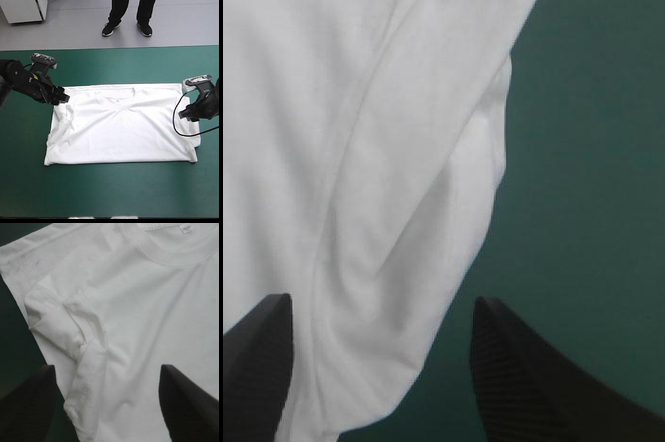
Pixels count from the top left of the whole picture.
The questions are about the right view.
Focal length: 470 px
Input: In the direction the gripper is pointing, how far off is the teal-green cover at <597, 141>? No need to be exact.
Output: 11 centimeters
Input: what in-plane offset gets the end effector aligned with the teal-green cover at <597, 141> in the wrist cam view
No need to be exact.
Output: 10 centimeters right / 2 centimeters up
